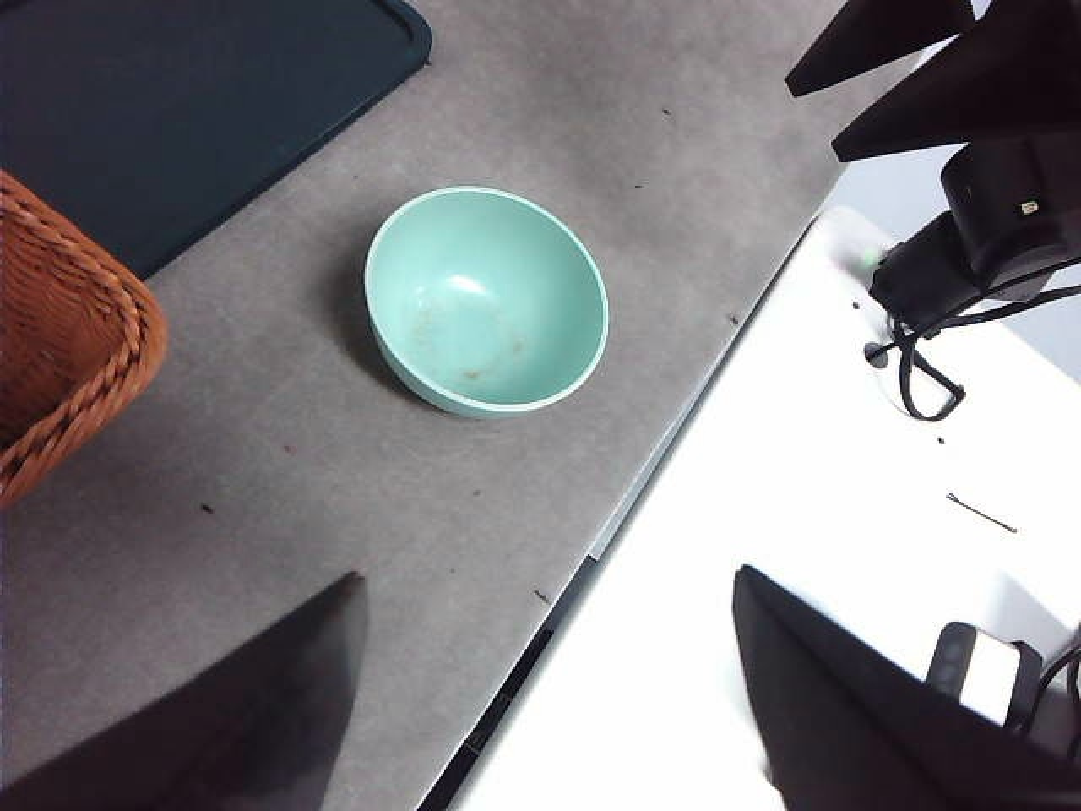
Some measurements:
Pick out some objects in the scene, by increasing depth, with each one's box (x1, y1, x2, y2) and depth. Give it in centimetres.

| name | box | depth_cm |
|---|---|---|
| brown wicker basket | [0, 171, 167, 509] | 31.3 |
| dark rectangular tray | [0, 0, 431, 277] | 39.3 |
| mint green bowl | [365, 188, 608, 417] | 42.2 |

